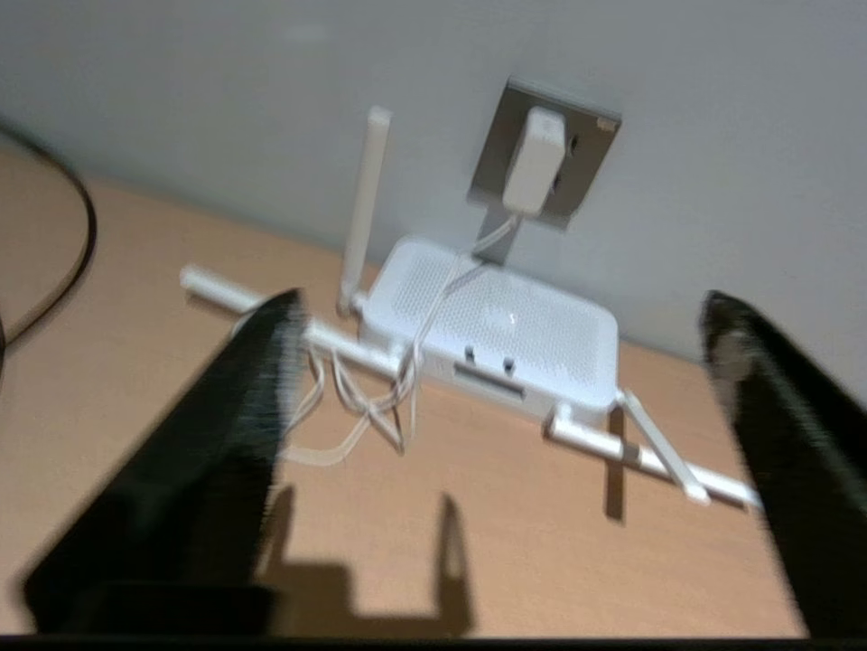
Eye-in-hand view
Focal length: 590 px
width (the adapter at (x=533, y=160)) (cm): 3
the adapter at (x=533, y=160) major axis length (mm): 80
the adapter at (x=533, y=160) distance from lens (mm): 433
